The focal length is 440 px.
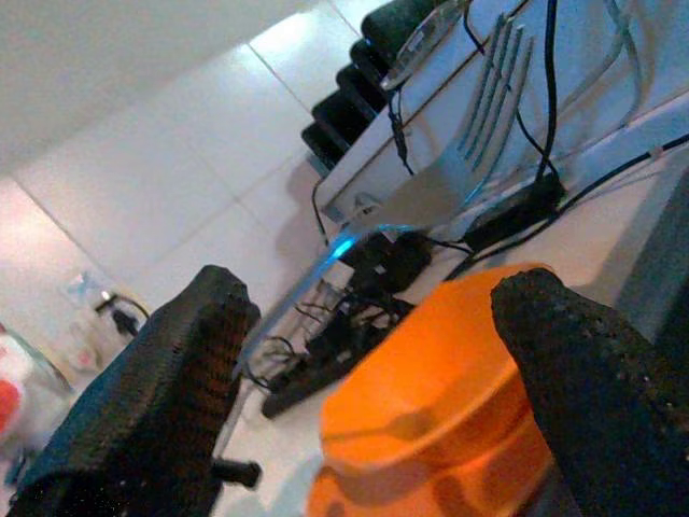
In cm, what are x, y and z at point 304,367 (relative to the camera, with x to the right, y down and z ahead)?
(-6.2, 18.1, 66.9)

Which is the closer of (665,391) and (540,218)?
(665,391)

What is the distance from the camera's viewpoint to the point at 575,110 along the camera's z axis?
1.488ft

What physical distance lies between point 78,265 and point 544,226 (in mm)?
773

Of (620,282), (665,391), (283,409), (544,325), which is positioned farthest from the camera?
(283,409)

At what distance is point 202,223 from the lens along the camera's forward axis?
862 mm

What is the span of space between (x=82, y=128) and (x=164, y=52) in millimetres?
236

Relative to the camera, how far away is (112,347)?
76.7cm

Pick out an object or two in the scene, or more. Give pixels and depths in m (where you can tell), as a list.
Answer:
- fork [475, 162]
- orange bowl [431, 399]: 0.344 m

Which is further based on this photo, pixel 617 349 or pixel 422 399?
pixel 422 399

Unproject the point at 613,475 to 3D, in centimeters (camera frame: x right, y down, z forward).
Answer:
(4.1, 3.4, 6.5)

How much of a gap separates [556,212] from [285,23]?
817 millimetres

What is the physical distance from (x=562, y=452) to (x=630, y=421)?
0.065 feet

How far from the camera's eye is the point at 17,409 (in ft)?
2.131

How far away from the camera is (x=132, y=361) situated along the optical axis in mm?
64

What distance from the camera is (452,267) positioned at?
2.041ft

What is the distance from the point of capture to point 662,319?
0.258 m

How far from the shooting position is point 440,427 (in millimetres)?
213
